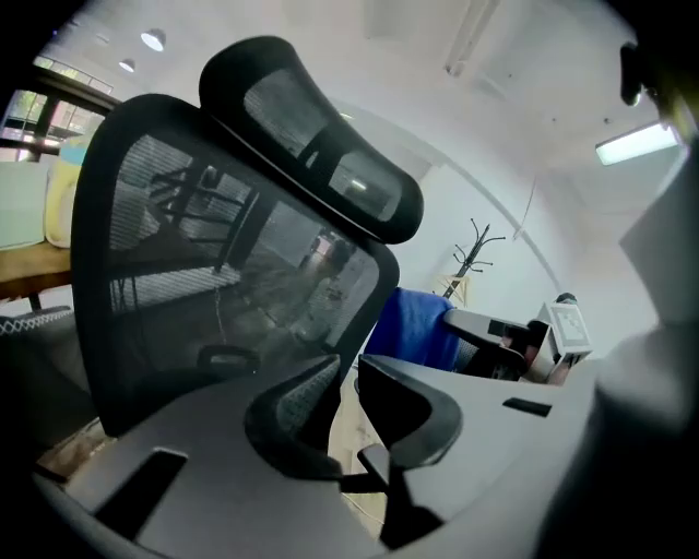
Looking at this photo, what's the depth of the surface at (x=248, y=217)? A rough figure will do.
around 7 inches
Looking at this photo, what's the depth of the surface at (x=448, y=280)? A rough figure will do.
around 46 inches
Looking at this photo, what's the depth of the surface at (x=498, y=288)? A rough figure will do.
around 52 inches
